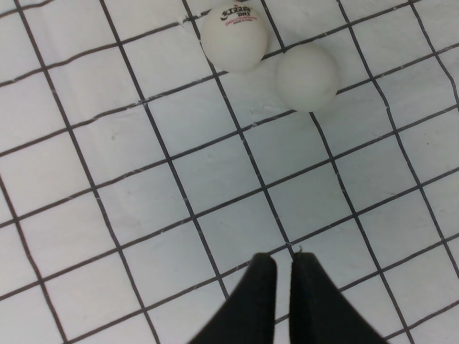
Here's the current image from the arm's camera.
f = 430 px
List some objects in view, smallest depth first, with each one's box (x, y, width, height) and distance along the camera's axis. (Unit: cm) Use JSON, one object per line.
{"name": "white ping pong ball", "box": [201, 2, 67, 70], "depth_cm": 24.2}
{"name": "white ping pong ball", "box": [275, 44, 66, 68], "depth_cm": 24.9}

